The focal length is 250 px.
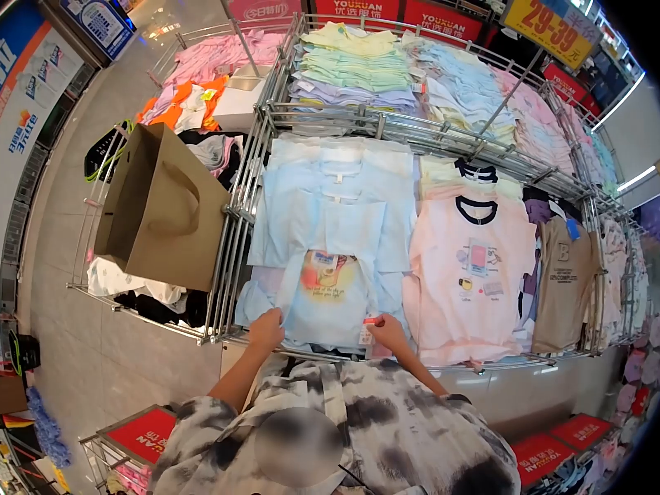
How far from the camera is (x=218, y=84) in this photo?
0.879 metres

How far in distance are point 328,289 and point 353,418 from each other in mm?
437

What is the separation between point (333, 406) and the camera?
0.341 m

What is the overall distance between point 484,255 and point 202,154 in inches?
40.89

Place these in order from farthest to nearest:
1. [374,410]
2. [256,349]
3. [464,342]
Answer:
[464,342] → [256,349] → [374,410]

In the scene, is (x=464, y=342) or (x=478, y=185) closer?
(x=464, y=342)

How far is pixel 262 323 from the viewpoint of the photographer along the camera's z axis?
1.883ft

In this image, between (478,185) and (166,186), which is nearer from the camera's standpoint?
(166,186)

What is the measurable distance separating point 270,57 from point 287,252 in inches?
36.34

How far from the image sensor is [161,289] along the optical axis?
2.008 feet

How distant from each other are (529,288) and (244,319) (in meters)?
1.038

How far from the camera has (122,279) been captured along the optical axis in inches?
26.32

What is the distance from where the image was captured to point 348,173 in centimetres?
78.9

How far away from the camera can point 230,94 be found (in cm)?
77.3

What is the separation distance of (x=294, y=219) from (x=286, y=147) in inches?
10.75

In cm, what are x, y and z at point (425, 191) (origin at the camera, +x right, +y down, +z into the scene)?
(31.8, -18.4, 77.8)

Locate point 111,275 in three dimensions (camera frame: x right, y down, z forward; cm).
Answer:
(-79.8, 10.2, 66.7)

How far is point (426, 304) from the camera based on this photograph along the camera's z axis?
0.689 metres

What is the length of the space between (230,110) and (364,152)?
1.649 ft

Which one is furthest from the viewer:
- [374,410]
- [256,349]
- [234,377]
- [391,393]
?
[256,349]

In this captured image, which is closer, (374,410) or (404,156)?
(374,410)

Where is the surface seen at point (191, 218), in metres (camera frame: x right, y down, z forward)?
(-0.278, -0.061, 0.455)

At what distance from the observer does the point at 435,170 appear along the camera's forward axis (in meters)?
0.799
